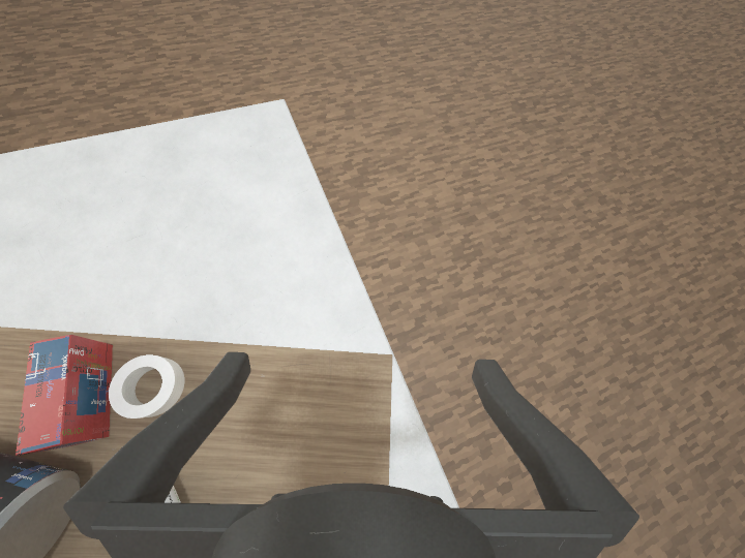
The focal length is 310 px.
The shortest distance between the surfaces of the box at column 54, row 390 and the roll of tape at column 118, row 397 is 0.01 meters.
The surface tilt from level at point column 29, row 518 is 90 degrees.
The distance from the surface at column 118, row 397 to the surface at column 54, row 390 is 0.04 meters.
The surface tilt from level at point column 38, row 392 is 0 degrees.
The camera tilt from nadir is 22 degrees.
